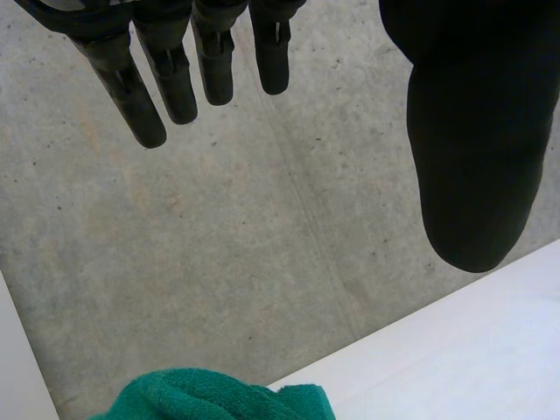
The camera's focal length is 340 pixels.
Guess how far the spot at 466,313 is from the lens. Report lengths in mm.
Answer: 643 mm
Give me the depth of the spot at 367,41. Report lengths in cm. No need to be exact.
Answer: 77 cm
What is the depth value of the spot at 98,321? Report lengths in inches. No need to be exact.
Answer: 25 in
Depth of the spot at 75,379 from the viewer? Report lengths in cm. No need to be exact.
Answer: 62 cm
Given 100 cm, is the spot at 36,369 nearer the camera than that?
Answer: Yes
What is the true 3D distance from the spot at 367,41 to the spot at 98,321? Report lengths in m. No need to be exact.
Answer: 0.81 m
